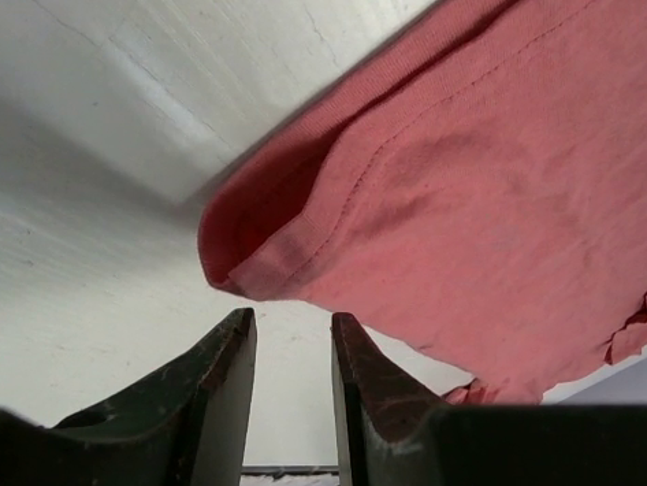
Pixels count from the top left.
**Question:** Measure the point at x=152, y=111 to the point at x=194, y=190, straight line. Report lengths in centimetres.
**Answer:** Roughly 2.8 cm in a straight line.

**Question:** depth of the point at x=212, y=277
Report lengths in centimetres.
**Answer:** Roughly 15.1 cm from the viewpoint.

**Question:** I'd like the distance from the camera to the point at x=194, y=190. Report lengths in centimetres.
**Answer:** 13.7 cm, roughly.

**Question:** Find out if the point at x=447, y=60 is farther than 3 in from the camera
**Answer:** yes

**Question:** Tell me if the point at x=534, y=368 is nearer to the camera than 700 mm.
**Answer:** yes

